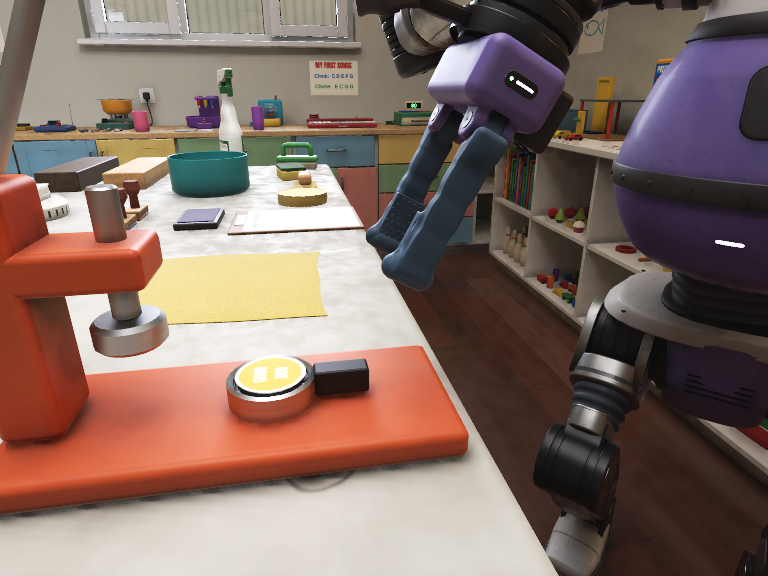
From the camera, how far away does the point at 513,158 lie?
2632mm

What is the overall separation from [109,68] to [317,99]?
120.5 centimetres

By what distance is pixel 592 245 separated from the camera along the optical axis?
191.0cm

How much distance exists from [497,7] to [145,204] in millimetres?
837

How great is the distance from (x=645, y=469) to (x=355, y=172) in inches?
79.35

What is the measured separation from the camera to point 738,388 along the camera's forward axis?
78.4 centimetres

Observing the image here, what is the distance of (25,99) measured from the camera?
113.25 inches

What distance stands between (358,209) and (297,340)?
244.8cm

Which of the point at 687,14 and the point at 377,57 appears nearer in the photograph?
the point at 687,14

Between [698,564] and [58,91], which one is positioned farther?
[58,91]

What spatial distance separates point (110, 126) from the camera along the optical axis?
106.42 inches

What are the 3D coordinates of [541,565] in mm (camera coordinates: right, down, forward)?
(76, 134, 241)

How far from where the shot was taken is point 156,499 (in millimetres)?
279

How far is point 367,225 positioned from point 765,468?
6.967 ft

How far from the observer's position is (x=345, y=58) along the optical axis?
3099 millimetres

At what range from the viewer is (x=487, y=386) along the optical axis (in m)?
1.728

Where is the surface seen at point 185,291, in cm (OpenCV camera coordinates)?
(-22.6, 0.4, 56.8)

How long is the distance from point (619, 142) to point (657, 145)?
4.970 feet

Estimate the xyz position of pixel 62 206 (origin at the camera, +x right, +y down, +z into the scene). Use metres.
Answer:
(-0.583, -0.148, 0.903)

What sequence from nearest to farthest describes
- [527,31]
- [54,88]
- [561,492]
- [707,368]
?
[527,31], [707,368], [561,492], [54,88]

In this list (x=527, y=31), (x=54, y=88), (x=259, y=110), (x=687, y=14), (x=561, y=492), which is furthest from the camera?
(x=54, y=88)

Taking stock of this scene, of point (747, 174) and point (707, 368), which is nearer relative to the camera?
point (747, 174)

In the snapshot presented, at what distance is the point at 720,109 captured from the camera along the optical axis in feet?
1.919
